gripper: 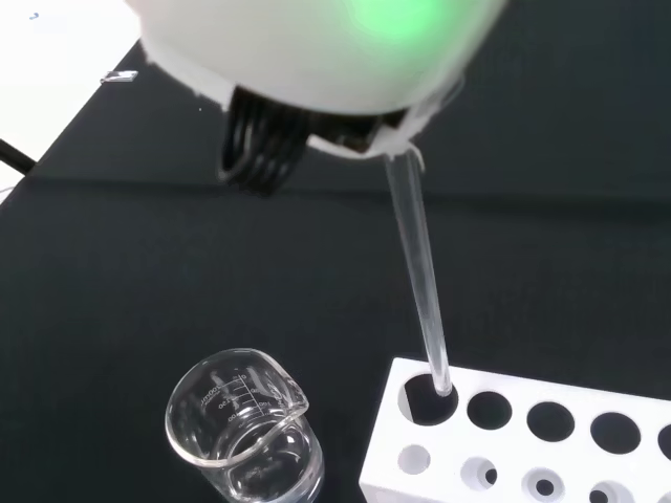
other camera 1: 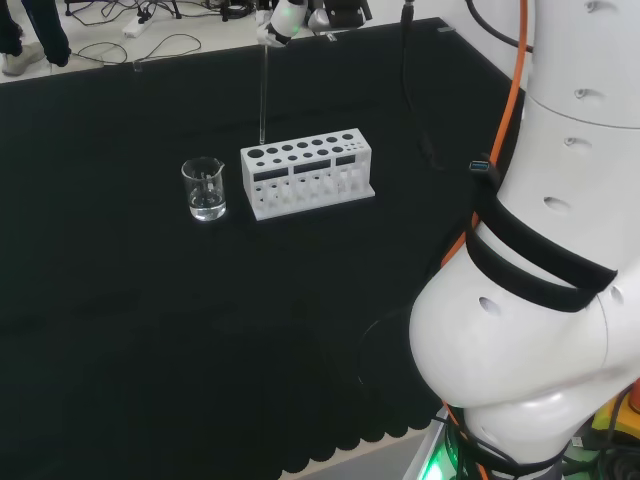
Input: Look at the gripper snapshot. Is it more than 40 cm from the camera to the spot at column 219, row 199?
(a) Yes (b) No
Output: (a) Yes
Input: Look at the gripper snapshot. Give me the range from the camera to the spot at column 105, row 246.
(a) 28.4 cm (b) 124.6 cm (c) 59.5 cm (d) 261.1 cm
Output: (c) 59.5 cm
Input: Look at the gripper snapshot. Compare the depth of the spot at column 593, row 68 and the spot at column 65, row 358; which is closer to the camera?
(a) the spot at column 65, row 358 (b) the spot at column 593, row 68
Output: (a) the spot at column 65, row 358
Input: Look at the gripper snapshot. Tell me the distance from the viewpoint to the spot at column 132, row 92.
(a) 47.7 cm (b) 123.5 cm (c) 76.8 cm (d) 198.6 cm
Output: (c) 76.8 cm
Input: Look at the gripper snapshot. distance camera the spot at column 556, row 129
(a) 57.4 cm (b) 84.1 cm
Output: (a) 57.4 cm
